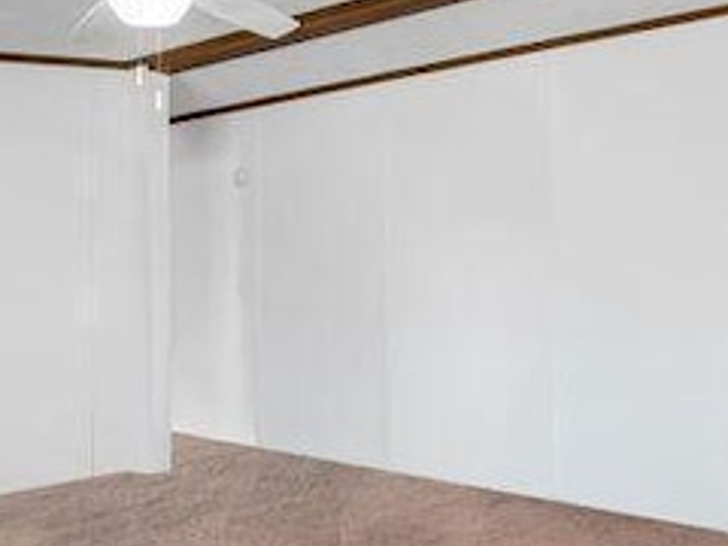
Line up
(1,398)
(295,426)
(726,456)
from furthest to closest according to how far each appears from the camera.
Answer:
(295,426) → (1,398) → (726,456)

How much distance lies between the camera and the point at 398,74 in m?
6.54

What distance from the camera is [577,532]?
5249mm

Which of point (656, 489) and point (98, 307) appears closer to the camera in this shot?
point (656, 489)

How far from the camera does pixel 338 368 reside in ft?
23.0

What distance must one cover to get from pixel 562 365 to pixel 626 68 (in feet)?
5.21

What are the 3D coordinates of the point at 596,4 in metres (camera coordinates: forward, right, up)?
(5.07, 1.08, 1.27)

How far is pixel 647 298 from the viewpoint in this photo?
5.42 metres

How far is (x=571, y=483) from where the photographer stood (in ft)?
18.9

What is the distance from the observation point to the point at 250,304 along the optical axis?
761 centimetres

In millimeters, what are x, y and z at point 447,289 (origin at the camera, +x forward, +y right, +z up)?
(6358, 483, -94)

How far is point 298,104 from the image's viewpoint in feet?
23.6

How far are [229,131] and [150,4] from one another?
438cm

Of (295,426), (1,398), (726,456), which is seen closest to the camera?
(726,456)

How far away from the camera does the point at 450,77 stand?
6.29m

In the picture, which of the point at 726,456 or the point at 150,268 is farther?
the point at 150,268

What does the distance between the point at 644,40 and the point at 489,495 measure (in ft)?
8.44

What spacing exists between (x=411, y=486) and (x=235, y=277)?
2.22 meters

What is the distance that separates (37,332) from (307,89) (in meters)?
2.34

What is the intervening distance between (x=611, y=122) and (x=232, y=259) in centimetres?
319

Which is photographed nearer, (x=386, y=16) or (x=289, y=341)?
(x=386, y=16)

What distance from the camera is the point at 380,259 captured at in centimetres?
674

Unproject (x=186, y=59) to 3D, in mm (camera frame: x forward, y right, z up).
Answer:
(6329, -1067, 1281)
